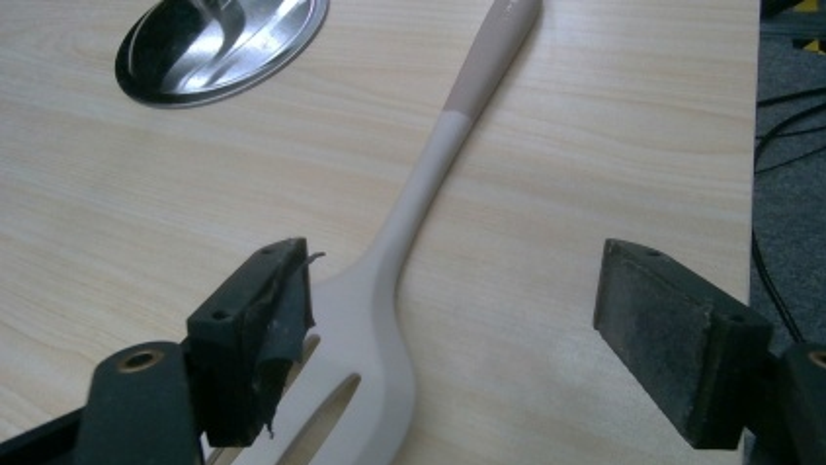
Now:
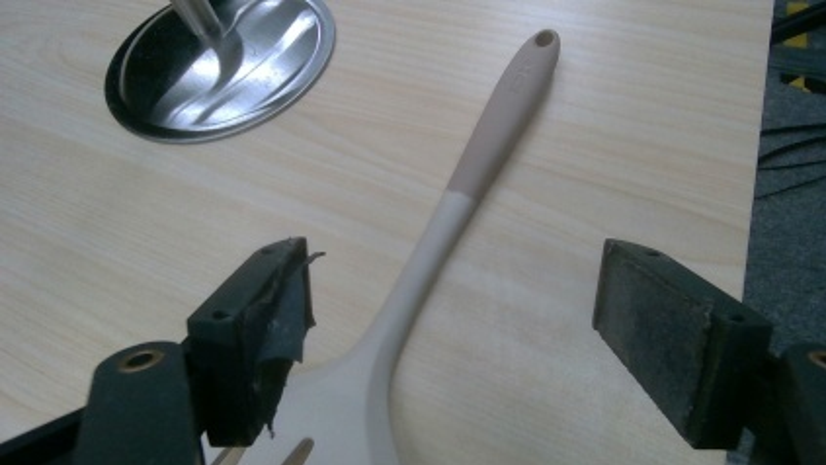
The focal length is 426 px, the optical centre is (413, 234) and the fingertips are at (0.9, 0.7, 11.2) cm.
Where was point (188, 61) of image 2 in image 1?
[192, 33]
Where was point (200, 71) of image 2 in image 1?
[205, 42]
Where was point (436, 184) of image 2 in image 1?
[430, 113]
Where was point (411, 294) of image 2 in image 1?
[411, 208]
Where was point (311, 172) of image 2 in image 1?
[311, 117]
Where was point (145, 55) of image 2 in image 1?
[150, 31]
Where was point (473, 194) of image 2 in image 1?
[469, 113]
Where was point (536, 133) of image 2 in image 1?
[528, 59]
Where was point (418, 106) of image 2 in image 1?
[410, 49]
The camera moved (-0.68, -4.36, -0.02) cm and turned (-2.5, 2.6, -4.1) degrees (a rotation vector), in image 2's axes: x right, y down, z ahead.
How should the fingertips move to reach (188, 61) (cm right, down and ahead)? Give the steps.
Match in image 1: (192, 33)
Lens distortion: small
Without the rotation = (192, 33) rotated by (2.5, -2.6, 4.1) degrees = (178, -12)
Shift in y = -12 - 61 = -73 px
Pixels from centre = -12 - 234 = -246 px
Depth = (focal length * move down - pixels from centre * move ahead) / shift = (426 * (-4.36) - (-246) * (-0.02)) / (-73) = (-1857.36 - 4.92) / (-73) = -1862.28 / (-73) = 25.5 cm
Right of the camera = (x - centre x) * depth / focal length = (188 - 413) * 25.5 / 426 = -13.5 cm
Down from the camera = (y - centre y) * depth / focal length = (61 - 234) * 25.5 / 426 = -10.4 cm
From the fingertips = (right, down, depth) - fingertips = (-13.5, -10.4, 25.5) - (0.9, 0.7, 11.2) = (-14.4, -11.1, 14.3) cm
Would closing now pinch that exact spot? no
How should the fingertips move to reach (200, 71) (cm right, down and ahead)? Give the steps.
Match in image 1: (205, 42)
Lens distortion: small
Without the rotation = (205, 42) rotated by (2.5, -2.6, 4.1) degrees = (191, -2)
Shift in y = -2 - 71 = -73 px
Pixels from centre = -2 - 234 = -236 px
Depth = (focal length * move down - pixels from centre * move ahead) / shift = (426 * (-4.36) - (-236) * (-0.02)) / (-73) = (-1857.36 - 4.72) / (-73) = -1862.08 / (-73) = 25.5 cm
Right of the camera ≈ -12.9 cm
Down from the camera ≈ -9.8 cm
From the fingertips = (right, down, depth) - fingertips = (-12.9, -9.8, 25.5) - (0.9, 0.7, 11.2) = (-13.8, -10.5, 14.3) cm
Would closing now pinch that exact spot? no
